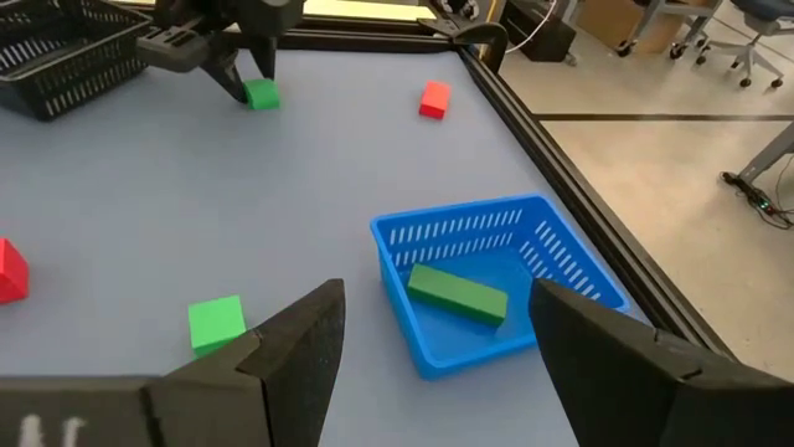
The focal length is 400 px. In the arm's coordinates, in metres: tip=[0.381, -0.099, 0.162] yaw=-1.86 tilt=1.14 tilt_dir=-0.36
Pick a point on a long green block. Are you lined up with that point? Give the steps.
Long green block: pixel (458, 294)
Going straight down, the gripper lands: below the picture
Gap right in the picture ≈ 0.058 m
Gap up in the picture ≈ 0.107 m
Picture right, in the arm's axes = (cos(yaw), sin(yaw)) = (cos(-1.86), sin(-1.86)) = (-0.285, -0.958)
Picture up, in the arm's axes = (-sin(yaw), cos(yaw)) = (0.958, -0.285)
Move = gap right × picture right + gap up × picture up = 0.058 × (-0.285, -0.958) + 0.107 × (0.958, -0.285) = (0.086, -0.086) m
New position = tip + move = (0.381, -0.099) + (0.086, -0.086) = (0.467, -0.185) m
Length of the move = √(0.086² + (-0.086)²) = 0.122 m
Lined up (within 0.02 m)? 0.122 ≥ 0.02, so no
